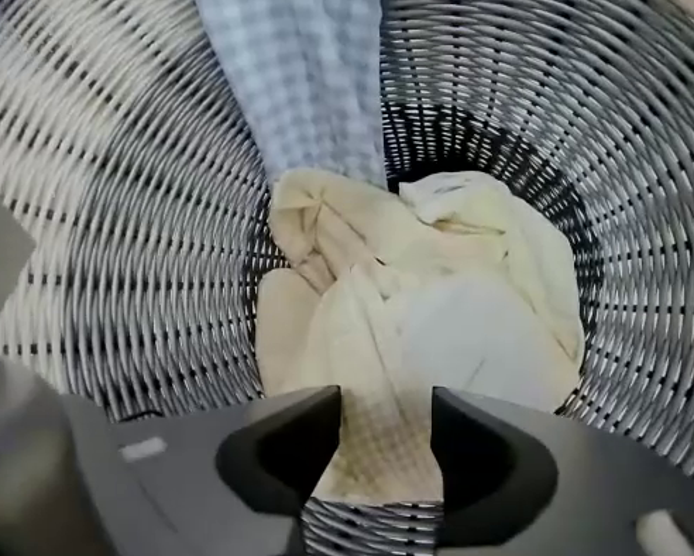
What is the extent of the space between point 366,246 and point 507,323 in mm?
145

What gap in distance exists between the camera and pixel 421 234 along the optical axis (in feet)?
0.618

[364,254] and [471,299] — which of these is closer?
[471,299]

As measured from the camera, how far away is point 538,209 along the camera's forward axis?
14.7 cm

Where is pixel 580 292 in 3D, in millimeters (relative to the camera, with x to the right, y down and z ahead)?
(183, 11, 107)

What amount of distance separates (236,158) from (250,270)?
108mm

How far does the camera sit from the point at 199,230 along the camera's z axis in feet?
0.570

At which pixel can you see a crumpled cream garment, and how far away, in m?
(415, 313), 0.132 m

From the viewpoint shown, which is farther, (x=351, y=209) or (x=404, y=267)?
(x=351, y=209)

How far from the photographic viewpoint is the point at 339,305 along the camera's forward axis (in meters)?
0.151

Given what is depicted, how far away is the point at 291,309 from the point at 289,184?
0.415 feet

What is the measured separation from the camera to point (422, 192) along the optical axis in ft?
0.671

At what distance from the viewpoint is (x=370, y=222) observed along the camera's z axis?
21.3 cm

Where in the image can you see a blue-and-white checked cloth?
[303,61]

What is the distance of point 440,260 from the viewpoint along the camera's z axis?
17.0cm

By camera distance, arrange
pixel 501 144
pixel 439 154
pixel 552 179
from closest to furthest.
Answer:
pixel 552 179 < pixel 501 144 < pixel 439 154

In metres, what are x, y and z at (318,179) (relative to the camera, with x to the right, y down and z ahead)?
(-0.033, -0.103, 0.217)

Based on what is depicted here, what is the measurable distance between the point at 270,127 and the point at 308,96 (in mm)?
44

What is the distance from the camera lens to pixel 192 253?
0.168 m

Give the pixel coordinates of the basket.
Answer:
[672, 215]
